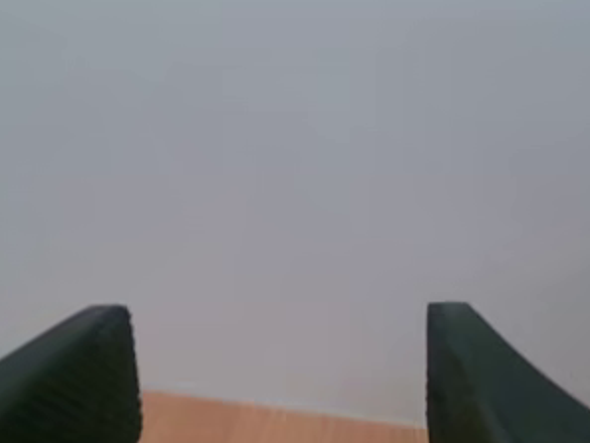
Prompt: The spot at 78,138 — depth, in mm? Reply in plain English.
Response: Relative to the camera, the spot at 78,138 sits at a depth of 474 mm.

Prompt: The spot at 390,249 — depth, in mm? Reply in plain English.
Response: Relative to the camera, the spot at 390,249 sits at a depth of 470 mm.

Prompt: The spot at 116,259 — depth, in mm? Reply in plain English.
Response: Relative to the camera, the spot at 116,259 sits at a depth of 518 mm.

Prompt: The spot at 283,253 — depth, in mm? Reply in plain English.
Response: Relative to the camera, the spot at 283,253 sits at a depth of 488 mm.

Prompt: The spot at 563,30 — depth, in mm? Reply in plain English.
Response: Relative to the camera, the spot at 563,30 sits at a depth of 380 mm.

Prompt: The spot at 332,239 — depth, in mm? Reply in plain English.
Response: Relative to the camera, the spot at 332,239 sits at a depth of 475 mm.

